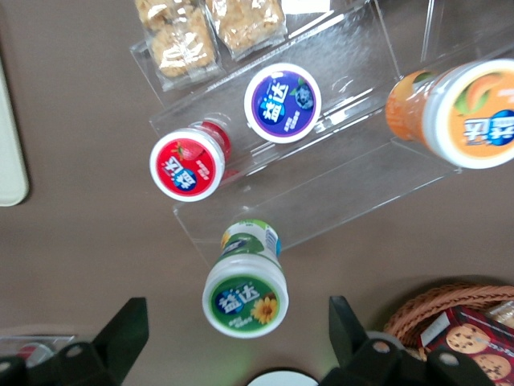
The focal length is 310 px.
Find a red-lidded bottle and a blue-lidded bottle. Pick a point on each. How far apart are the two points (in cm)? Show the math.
Red-lidded bottle: at (186, 162), depth ≈ 23.1 cm
Blue-lidded bottle: at (283, 102), depth ≈ 21.6 cm
Gap across the image ≈ 8.2 cm
Depth gap = 23.1 - 21.6 = 1.5 cm
Straight-line distance = √(gap across the image² + depth gap²) = √(8.2² + 1.5²) = 8.3 cm
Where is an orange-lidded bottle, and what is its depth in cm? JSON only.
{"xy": [458, 112], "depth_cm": 15.7}
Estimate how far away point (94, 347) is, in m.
0.10
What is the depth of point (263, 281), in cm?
19.1
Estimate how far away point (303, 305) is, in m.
0.47
